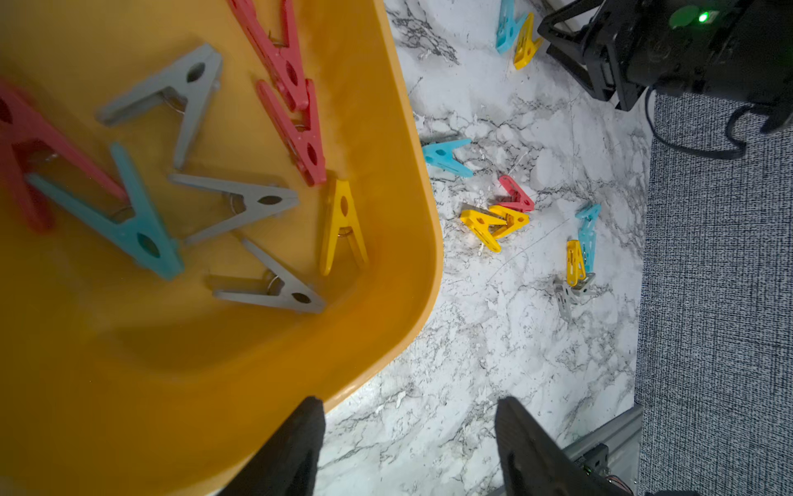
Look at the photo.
Along the approach direction, how far is the red clothespin at column 521, row 203 past the fingertips?
About 20.5 cm along the axis.
Operator question: is the yellow clothespin at column 343, row 215 on the right of the gripper? Return a boolean.
False
The red clothespin at column 521, row 203 sideways from the fingers: how far?
Something like 11.8 cm right.
Identify whether the teal clothespin at column 141, row 236 is left or right of the gripper in the image.
That's left.
If the hand keeps moving straight where it points, how far until the fingertips are level with the teal clothespin at column 141, row 236?
4.7 cm.
Along the approach direction, how far is the yellow clothespin at column 343, row 215 past the fingertips?
The yellow clothespin at column 343, row 215: 9.6 cm.
